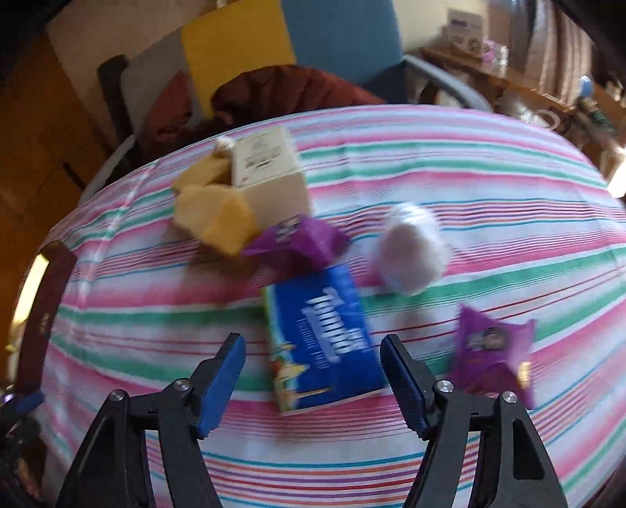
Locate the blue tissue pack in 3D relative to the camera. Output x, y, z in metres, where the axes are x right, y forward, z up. (0.007, 0.114, -0.043)
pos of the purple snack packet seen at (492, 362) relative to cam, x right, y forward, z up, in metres (0.086, 0.084, -0.042)
